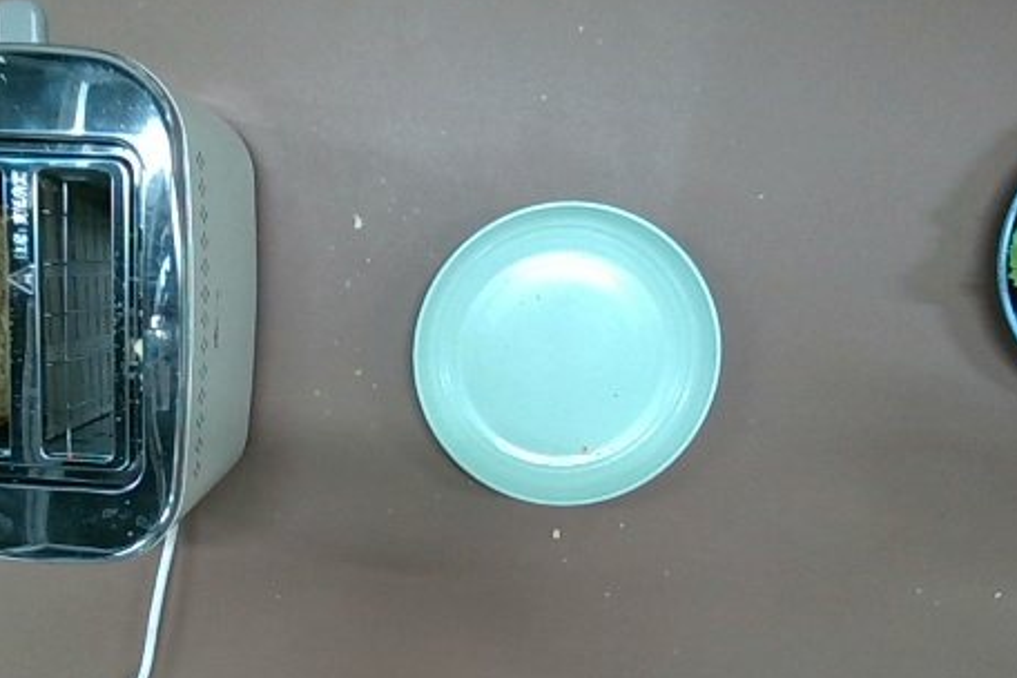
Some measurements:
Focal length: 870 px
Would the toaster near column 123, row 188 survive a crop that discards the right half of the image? yes
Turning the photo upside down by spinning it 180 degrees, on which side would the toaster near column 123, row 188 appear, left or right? right
